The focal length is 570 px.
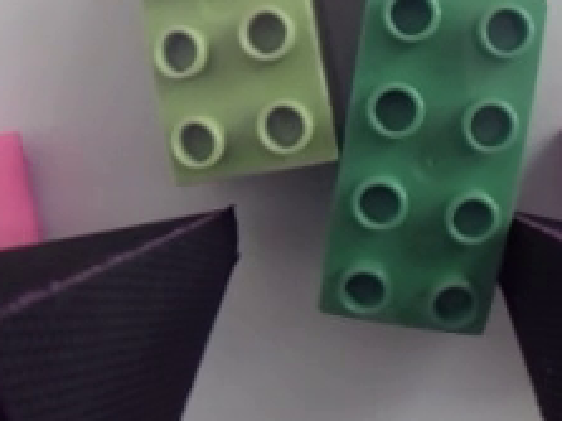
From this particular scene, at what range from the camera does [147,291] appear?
0.080 metres

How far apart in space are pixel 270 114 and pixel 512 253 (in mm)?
50

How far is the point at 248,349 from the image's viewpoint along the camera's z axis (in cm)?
13.2

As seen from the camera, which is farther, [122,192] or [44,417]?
[122,192]

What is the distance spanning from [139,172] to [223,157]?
1.38 inches

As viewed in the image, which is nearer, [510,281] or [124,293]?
[124,293]

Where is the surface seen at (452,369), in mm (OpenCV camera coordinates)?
(37, 38, 124)

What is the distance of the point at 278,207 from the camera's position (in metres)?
0.122

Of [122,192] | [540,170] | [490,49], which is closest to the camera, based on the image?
[490,49]

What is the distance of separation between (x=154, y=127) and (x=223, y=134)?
0.102 ft

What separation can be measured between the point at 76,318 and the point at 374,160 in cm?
5.5

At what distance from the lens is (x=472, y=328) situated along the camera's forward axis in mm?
99

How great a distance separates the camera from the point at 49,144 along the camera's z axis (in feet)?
0.428

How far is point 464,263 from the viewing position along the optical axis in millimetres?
96

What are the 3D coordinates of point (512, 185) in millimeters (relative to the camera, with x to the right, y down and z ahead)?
(39, -3, 91)

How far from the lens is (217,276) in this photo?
0.362ft

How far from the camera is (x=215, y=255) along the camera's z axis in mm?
107

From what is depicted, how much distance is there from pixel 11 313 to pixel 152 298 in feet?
0.109

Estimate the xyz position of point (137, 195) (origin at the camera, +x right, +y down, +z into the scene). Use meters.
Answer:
(-0.033, -0.002, 0.128)

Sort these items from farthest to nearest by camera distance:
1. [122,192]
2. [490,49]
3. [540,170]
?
[122,192] > [540,170] > [490,49]

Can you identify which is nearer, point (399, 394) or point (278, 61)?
point (278, 61)

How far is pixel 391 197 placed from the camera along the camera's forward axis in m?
0.095

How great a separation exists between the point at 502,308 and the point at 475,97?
0.174 ft
